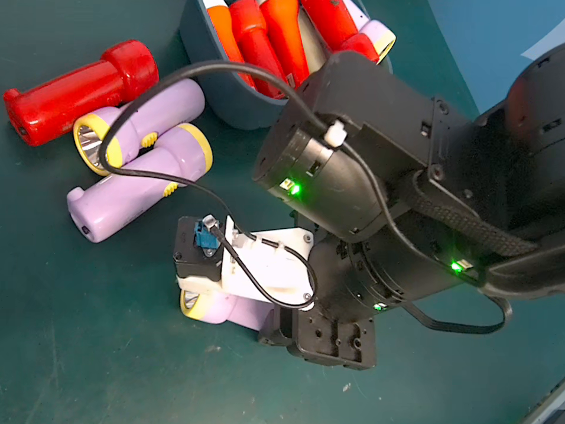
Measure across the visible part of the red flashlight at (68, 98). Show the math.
Real size ≈ 12.2 cm
Edges: (11, 123), (155, 62)
Size in the image = √((155 − 11)² + (123 − 62)²) = 156 px
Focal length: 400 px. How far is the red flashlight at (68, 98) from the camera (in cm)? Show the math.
Distance from the camera = focal length × real size / size in the image = 400 × 12.2 / 156 = 31.3 cm
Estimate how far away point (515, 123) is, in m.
0.158
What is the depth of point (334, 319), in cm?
26.4
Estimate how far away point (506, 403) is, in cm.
47.2
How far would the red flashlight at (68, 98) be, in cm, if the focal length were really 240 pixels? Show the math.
Distance from the camera = focal length × real size / size in the image = 240 × 12.2 / 156 = 18.8 cm
